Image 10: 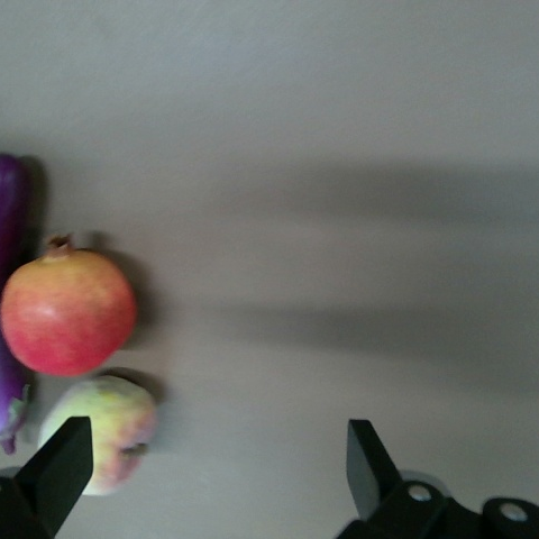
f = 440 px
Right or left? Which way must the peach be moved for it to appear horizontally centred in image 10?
right

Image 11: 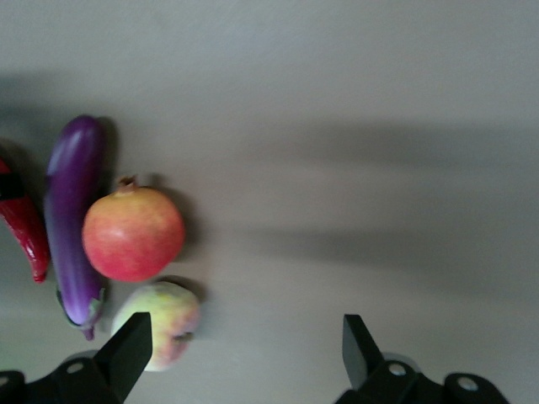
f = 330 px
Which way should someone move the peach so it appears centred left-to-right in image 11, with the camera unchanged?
right

